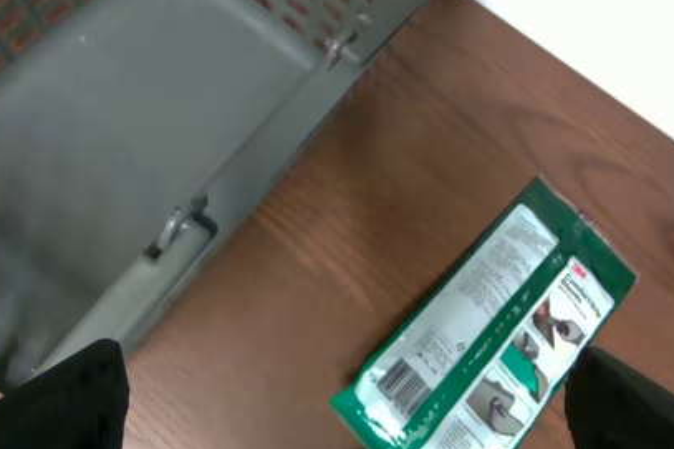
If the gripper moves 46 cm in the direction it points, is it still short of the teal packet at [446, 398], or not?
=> no
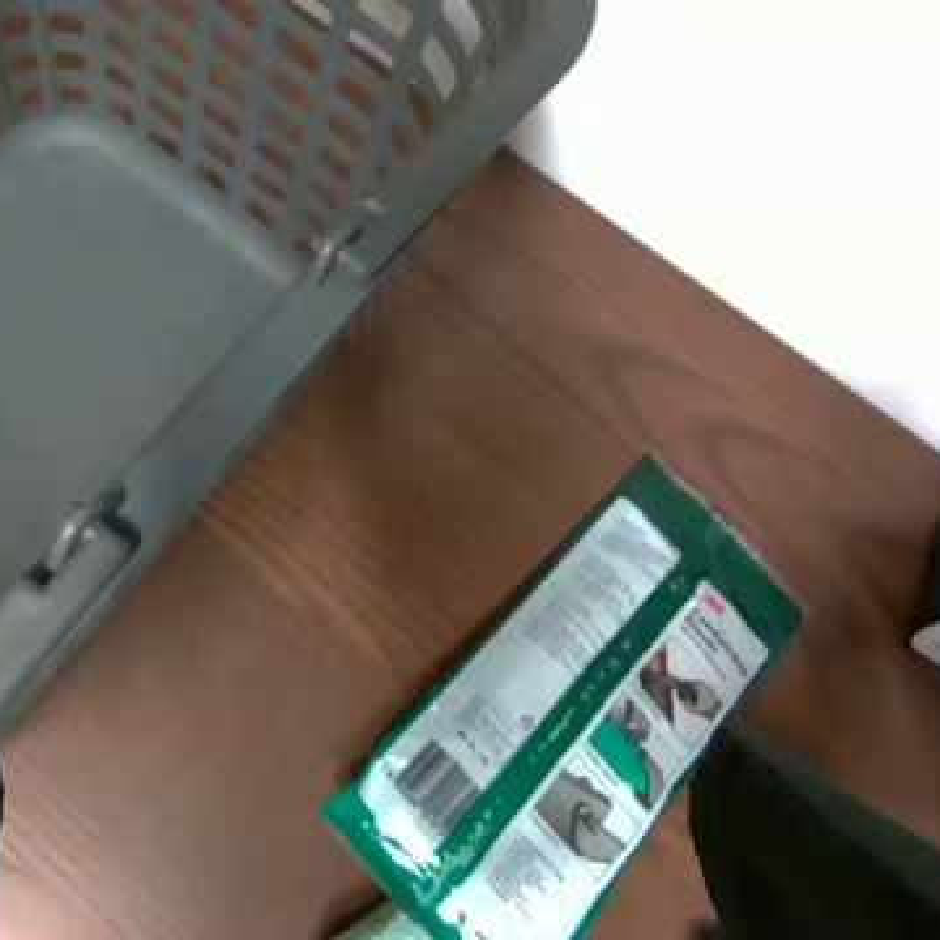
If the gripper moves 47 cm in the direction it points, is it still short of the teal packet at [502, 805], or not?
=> no
